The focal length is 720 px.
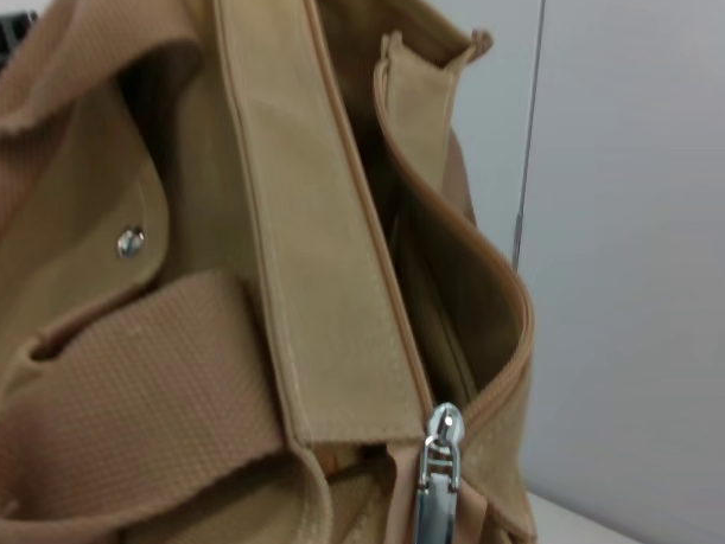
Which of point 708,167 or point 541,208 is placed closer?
point 708,167

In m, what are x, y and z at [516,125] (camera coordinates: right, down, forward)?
(0.115, -0.110, 0.536)

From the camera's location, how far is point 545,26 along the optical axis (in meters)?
0.521

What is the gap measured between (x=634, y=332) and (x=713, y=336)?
0.162 ft

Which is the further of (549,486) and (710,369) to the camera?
(549,486)

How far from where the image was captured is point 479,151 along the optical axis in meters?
0.561

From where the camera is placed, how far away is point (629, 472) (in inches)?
18.27

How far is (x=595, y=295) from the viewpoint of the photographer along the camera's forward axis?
1.585ft

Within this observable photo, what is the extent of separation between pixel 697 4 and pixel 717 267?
6.39 inches

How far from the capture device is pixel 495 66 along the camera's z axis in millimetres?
554

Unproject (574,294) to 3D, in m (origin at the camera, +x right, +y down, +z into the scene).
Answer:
(0.146, 0.016, 0.494)

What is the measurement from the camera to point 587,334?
0.486 m

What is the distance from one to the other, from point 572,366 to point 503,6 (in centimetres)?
27.7

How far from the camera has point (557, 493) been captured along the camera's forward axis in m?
0.503

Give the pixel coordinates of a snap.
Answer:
(132, 241)

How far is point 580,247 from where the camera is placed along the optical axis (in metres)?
0.492

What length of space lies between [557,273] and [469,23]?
0.217 m
